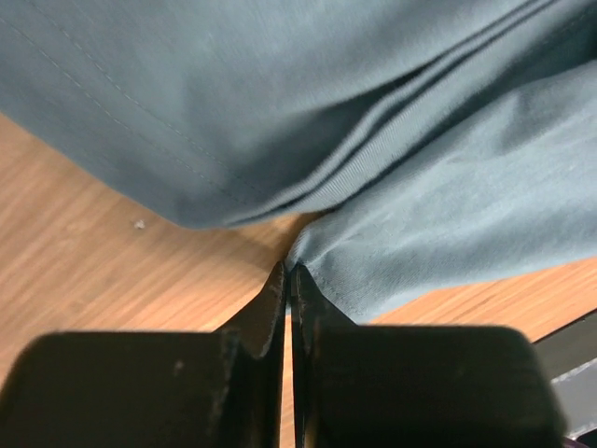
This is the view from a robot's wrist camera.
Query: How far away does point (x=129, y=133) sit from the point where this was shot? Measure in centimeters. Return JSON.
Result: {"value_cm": 9.6}
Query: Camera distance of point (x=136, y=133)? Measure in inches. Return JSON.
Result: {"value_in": 3.8}
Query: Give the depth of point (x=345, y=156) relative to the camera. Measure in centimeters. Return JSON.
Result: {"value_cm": 11.7}
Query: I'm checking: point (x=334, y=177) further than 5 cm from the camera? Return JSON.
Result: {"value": true}
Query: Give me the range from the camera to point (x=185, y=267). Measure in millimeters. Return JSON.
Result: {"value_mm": 139}
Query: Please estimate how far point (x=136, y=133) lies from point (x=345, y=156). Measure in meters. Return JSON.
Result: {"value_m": 0.061}
